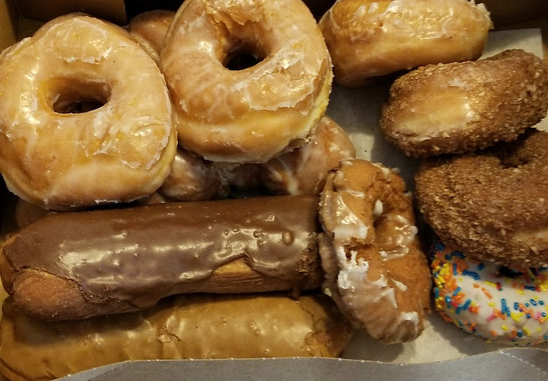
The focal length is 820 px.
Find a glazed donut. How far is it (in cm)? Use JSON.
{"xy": [374, 251], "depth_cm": 38.5}
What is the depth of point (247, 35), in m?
0.41
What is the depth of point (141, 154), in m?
0.37
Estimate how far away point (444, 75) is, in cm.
39.8
